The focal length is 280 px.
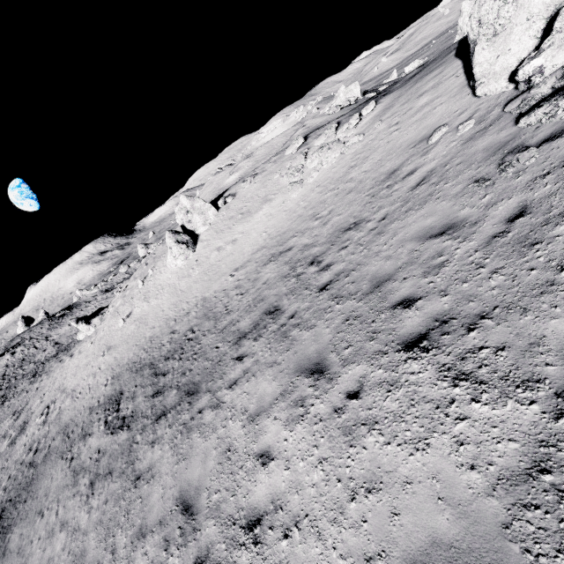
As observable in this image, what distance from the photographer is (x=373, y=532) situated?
11.5 ft

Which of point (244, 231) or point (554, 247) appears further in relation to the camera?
point (244, 231)

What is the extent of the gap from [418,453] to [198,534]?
4.85 m

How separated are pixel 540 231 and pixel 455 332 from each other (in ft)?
6.77

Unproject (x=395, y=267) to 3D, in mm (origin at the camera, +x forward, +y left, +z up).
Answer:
(6691, -2687, 345)

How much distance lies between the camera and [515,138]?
20.8 feet

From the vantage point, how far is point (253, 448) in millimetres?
6145

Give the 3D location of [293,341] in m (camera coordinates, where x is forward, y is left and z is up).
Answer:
(7.82, -0.33, -1.65)

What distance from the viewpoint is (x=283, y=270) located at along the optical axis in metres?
12.3

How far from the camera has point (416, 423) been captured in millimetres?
3920

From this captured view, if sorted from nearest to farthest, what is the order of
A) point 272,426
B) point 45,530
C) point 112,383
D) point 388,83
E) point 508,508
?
point 508,508, point 272,426, point 45,530, point 112,383, point 388,83

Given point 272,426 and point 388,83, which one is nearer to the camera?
point 272,426

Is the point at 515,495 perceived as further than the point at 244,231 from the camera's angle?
No

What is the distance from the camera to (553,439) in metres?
2.82

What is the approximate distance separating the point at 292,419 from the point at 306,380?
0.84m

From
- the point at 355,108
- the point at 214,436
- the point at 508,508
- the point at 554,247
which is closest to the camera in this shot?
the point at 508,508

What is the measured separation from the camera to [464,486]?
3117 mm

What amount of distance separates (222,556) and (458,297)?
239 inches

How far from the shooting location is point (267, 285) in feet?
40.6

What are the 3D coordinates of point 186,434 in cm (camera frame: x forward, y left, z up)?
(860, 292, -466)

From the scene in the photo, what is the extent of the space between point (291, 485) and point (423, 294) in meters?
4.16

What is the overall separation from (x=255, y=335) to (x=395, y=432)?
21.1 ft

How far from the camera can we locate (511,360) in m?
3.53
